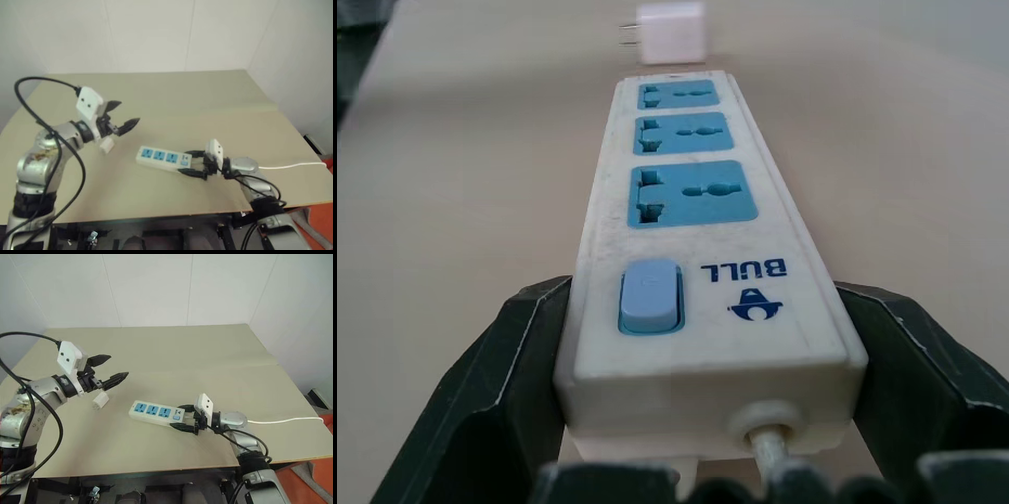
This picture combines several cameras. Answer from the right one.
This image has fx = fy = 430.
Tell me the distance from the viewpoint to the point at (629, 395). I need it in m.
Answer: Roughly 0.072 meters
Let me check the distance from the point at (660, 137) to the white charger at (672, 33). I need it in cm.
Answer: Roughly 14.5 centimeters
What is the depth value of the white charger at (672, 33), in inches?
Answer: Roughly 9.9 inches
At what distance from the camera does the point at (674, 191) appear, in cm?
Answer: Roughly 11.3 centimeters
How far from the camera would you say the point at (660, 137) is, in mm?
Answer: Roughly 140 millimeters
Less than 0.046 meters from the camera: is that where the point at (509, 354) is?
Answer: No
